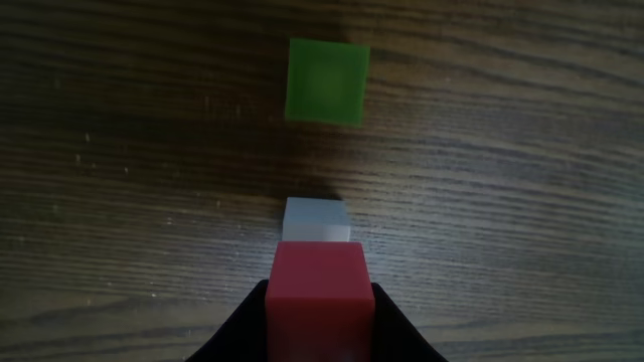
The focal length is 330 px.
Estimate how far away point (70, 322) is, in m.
0.166
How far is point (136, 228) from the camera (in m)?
0.151
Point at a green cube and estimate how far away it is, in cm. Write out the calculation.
Position in the image: (327, 64)
Edges: (322, 121), (330, 43)
Size in the image = sqrt((330 - 322)**2 + (121 - 43)**2) = 78 px
Actual size ~ 2.5 cm
Distance = focal length * actual size / size in the image = 330 * 2.5 / 78 = 10.6 cm
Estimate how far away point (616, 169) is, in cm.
14.8
